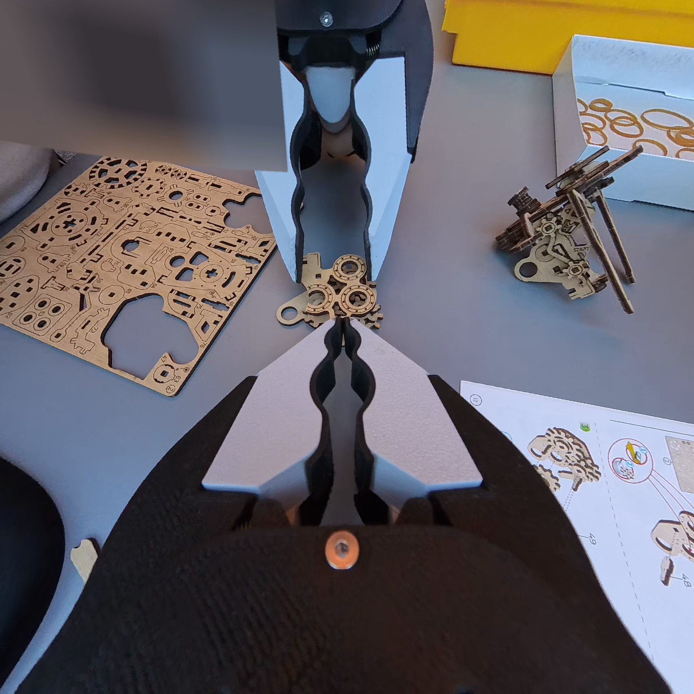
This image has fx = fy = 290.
the point at (429, 215) depth: 22.2 centimeters
range offset the point at (50, 340) behind the point at (312, 485): 9.8 centimeters
the point at (37, 300) vs the point at (435, 457) closest: the point at (435, 457)
depth reading for the point at (526, 287): 19.4 centimeters
direct distance the point at (526, 287)–the point at (39, 182): 37.3 centimeters
